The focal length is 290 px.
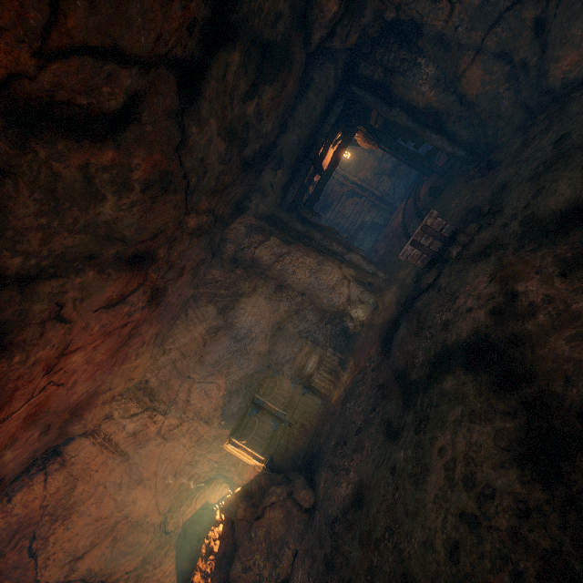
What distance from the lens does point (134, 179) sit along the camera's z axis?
148 inches

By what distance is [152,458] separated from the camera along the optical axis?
8625 millimetres

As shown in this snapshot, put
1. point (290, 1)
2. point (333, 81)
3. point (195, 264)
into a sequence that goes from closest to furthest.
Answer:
1. point (290, 1)
2. point (195, 264)
3. point (333, 81)

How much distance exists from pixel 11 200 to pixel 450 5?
28.6 ft

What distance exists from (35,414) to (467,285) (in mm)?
7672

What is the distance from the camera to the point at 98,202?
3.64 m

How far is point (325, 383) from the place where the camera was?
8.16m

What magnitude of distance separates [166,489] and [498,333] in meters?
9.62

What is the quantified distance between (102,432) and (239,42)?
9.00 metres

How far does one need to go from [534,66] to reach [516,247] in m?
4.43

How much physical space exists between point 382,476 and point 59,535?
24.6 ft

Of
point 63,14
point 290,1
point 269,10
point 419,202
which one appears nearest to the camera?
point 63,14

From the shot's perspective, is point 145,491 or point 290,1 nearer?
point 290,1

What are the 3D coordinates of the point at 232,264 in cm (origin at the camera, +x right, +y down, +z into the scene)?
(-191, -87, 945)

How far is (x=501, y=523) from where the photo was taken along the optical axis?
2.23 meters

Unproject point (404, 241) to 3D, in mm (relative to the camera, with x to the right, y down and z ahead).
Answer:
(4079, -1800, 10570)

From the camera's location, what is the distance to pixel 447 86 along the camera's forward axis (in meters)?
7.53

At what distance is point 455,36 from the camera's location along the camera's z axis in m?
6.48

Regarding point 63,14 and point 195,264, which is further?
point 195,264

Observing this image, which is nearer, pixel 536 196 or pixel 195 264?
pixel 536 196

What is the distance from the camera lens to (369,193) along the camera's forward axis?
55.6 feet

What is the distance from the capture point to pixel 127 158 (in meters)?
3.45

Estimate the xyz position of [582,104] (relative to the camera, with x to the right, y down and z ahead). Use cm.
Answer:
(448, -288, 449)
